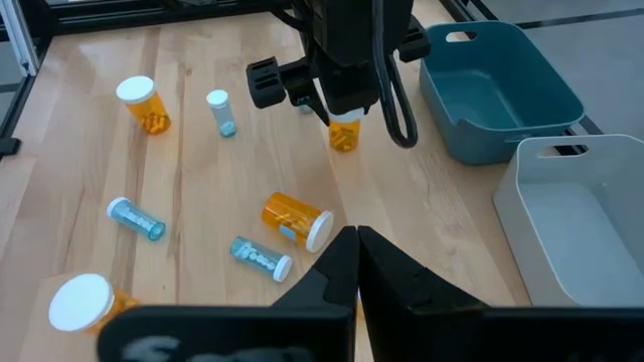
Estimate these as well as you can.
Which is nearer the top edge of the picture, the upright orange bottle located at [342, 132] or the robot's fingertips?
the upright orange bottle located at [342, 132]

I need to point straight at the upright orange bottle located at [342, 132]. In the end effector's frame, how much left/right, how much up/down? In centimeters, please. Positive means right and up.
1.3, -2.7

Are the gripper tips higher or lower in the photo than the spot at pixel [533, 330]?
higher

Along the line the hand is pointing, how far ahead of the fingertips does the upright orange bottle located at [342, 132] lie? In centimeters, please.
30.2

